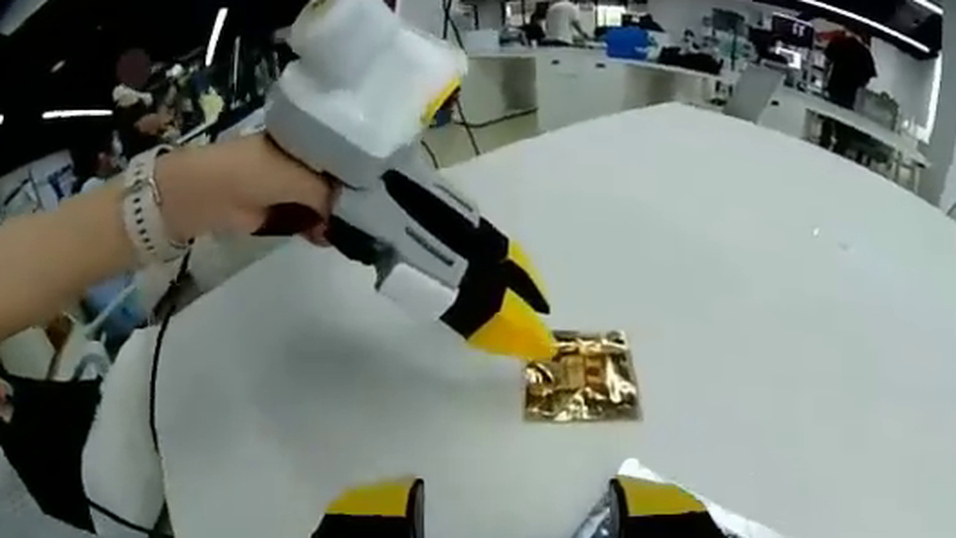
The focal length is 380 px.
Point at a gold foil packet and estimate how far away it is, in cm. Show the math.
Position in the image: (585, 383)
Opposite edges: (525, 376), (634, 376)
Apparent size = 634 - 525 = 109 px
Actual size ≈ 6.2 cm
Depth = focal length · actual size / apparent size = 380 · 6.2 / 109 = 21.6 cm
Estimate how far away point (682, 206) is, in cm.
36.5
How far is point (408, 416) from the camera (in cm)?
19.9
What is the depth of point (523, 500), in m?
0.160
